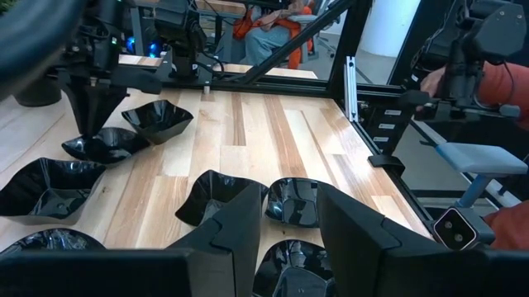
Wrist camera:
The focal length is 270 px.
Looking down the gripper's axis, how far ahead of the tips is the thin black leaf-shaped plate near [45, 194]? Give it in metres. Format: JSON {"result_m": 0.175}
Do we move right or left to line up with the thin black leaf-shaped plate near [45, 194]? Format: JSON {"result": "left"}
